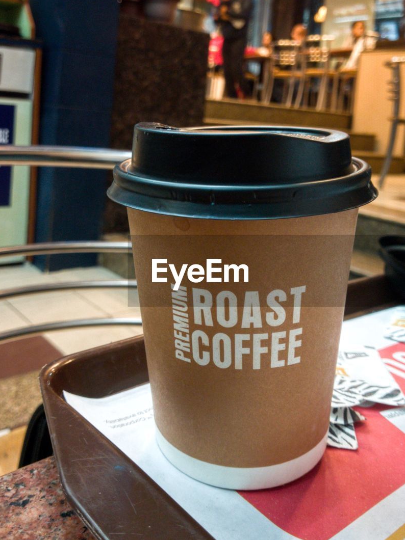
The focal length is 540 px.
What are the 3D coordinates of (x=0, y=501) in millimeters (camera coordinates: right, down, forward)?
(-141, 162, 374)

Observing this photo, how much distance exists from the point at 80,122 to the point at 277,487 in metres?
2.58

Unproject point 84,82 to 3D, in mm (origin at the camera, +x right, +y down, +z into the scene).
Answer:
(-588, -933, 2671)

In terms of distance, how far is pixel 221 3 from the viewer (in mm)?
6418

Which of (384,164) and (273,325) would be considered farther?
(384,164)

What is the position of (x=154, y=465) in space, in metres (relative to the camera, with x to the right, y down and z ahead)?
(-0.04, 0.15, 0.40)

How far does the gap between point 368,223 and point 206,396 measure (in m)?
2.45

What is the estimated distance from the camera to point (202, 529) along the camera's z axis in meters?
0.32

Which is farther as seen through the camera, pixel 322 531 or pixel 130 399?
pixel 130 399

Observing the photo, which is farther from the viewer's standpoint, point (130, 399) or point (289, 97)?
point (289, 97)

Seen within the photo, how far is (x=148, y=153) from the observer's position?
33 centimetres

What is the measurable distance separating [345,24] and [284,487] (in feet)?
39.7

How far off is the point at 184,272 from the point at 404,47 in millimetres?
6265

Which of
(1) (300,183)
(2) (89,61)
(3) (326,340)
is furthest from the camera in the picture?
(2) (89,61)

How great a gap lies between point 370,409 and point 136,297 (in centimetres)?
24

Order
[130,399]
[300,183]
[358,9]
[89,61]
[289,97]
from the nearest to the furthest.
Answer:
[300,183] → [130,399] → [89,61] → [289,97] → [358,9]

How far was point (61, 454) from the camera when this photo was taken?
14.8 inches

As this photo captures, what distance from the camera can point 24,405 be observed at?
1.52m

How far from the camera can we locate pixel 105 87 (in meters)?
2.75

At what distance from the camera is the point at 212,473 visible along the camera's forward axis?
0.38 meters

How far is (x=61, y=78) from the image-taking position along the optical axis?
2.59m

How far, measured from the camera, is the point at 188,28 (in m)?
3.22

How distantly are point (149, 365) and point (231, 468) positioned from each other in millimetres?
94
